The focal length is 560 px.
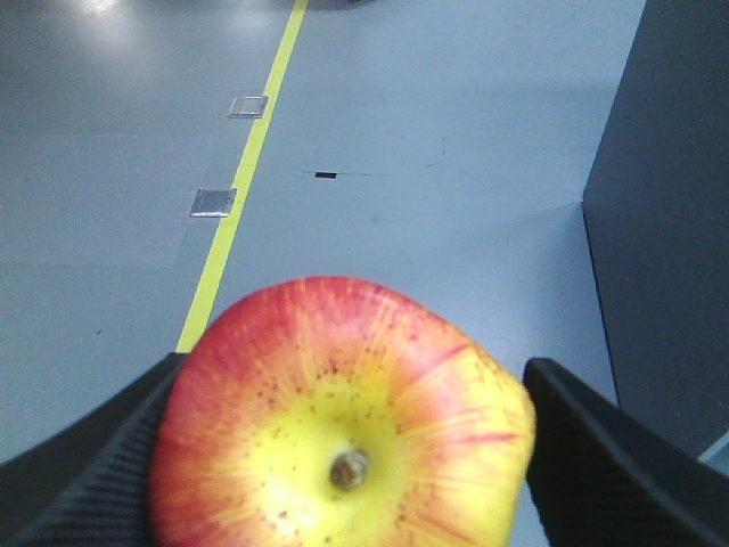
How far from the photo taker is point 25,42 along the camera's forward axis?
2335 millimetres

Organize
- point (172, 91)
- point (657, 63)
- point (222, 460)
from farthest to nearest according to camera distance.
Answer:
point (172, 91) > point (657, 63) > point (222, 460)

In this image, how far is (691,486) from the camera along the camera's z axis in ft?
0.276

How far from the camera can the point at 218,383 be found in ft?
0.344

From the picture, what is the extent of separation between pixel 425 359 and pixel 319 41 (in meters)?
2.213

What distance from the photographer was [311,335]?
0.106m

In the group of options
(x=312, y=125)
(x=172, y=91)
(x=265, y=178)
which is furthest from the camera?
(x=172, y=91)

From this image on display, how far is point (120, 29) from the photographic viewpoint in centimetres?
233.3

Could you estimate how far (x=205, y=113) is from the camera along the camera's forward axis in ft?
6.347

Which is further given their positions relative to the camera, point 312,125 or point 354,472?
point 312,125

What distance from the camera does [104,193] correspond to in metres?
1.729

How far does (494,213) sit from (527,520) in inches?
30.99

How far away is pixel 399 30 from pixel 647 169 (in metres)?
1.351

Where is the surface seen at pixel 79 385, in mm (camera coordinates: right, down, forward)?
(-664, 305, 1326)

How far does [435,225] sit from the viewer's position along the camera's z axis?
5.032ft

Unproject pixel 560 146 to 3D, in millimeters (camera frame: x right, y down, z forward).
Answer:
(589, -325, 1682)

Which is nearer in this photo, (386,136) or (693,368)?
(693,368)

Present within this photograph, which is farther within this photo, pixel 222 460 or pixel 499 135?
pixel 499 135

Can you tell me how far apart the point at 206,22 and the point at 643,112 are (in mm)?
1824

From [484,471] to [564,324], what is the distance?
1297mm

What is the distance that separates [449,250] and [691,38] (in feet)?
2.412

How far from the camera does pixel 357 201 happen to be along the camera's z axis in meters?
1.617

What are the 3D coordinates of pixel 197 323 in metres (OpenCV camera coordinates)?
(-0.412, 0.169, 1.403)
